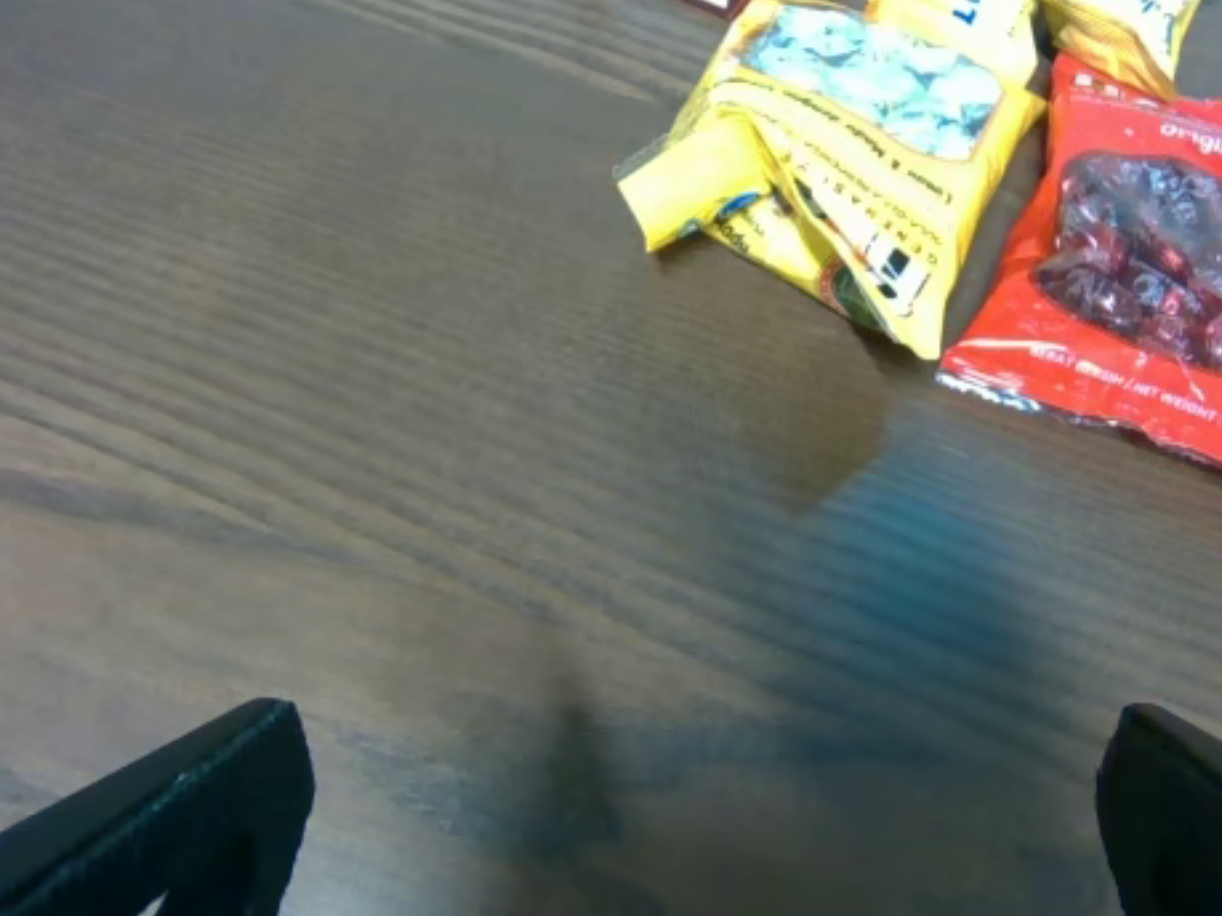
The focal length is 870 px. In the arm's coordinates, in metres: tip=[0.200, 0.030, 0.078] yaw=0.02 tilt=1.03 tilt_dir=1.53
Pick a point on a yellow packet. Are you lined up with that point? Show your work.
Yellow packet: at (1122, 6)
Going straight down, the gripper lands at: (640, 855)
Error right in the picture ≈ 0.153 m
Error up in the picture ≈ 0.268 m
Picture right, in the arm's axes = (cos(yaw), sin(yaw)) = (cos(0.02), sin(0.02)) = (1.000, 0.020)
Picture up, in the arm's axes = (-sin(yaw), cos(yaw)) = (-0.020, 1.000)
Move = error right × picture right + error up × picture up = 0.153 × (1.000, 0.020) + 0.268 × (-0.020, 1.000) = (0.148, 0.271) m
New position = tip + move = (0.200, 0.030) + (0.148, 0.271) = (0.348, 0.301) m
Length of the move = √(0.148² + 0.271²) = 0.309 m
Lined up (within 0.02 m)? 0.309 ≥ 0.02, so no
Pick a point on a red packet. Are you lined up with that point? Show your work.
Red packet: at (1162, 326)
Going straight down, the gripper lands at: (640, 855)
Error right in the picture ≈ 0.130 m
Error up in the picture ≈ 0.127 m
Picture right, in the arm's axes = (cos(yaw), sin(yaw)) = (cos(0.02), sin(0.02)) = (1.000, 0.020)
Picture up, in the arm's axes = (-sin(yaw), cos(yaw)) = (-0.020, 1.000)
Move = error right × picture right + error up × picture up = 0.130 × (1.000, 0.020) + 0.127 × (-0.020, 1.000) = (0.127, 0.130) m
New position = tip + move = (0.200, 0.030) + (0.127, 0.130) = (0.327, 0.160) m
Length of the move = √(0.127² + 0.130²) = 0.182 m
Lined up (within 0.02 m)? 0.182 ≥ 0.02, so no
